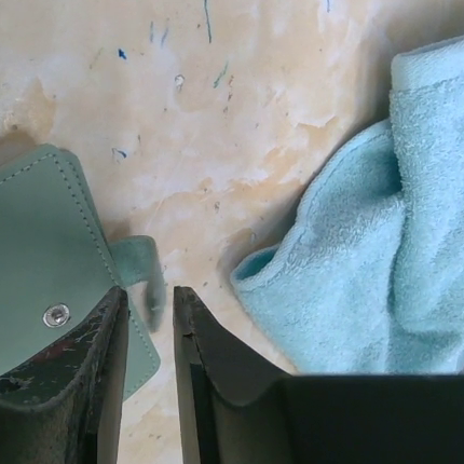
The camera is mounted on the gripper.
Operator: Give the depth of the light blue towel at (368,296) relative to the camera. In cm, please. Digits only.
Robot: 26.2
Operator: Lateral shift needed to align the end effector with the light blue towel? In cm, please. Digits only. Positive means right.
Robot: 11.9
